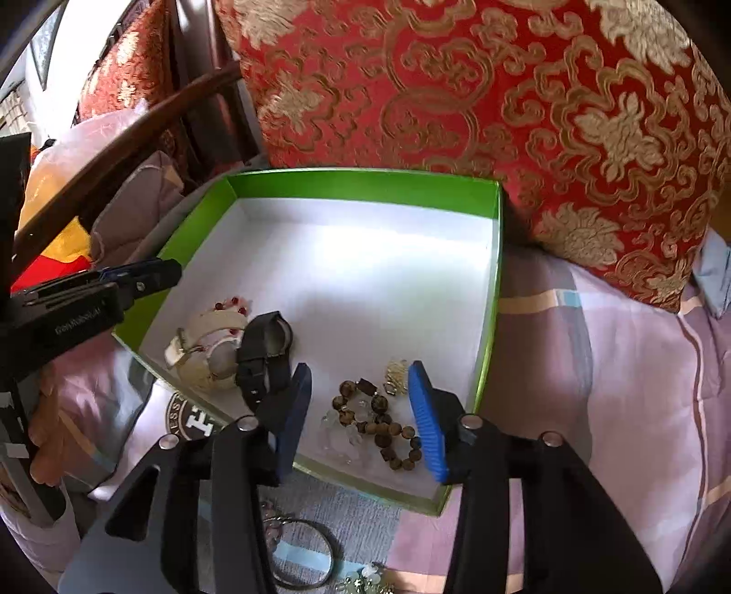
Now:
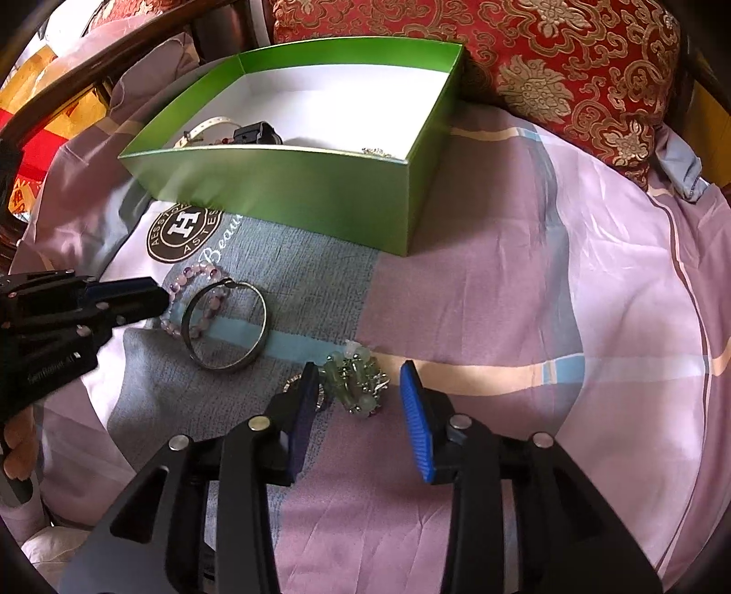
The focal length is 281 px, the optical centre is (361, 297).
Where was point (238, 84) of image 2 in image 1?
[231, 212]
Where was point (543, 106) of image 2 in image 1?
[587, 255]
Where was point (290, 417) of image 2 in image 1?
on the gripper
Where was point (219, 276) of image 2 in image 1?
hidden
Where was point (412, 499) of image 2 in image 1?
out of view
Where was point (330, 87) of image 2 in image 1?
[339, 225]
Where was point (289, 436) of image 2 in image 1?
on the gripper
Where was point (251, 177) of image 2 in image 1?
hidden
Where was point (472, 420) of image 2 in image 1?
on the gripper
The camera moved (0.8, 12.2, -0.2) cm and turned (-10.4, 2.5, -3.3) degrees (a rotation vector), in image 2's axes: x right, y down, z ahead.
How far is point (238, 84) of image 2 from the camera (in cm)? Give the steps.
Same point in image 1: (231, 212)
Lens distortion: too large to triangulate
Depth ≈ 26.0 cm
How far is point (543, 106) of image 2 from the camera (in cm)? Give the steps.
Same point in image 1: (587, 255)
Lens distortion: too large to triangulate
Depth ≈ 17.2 cm
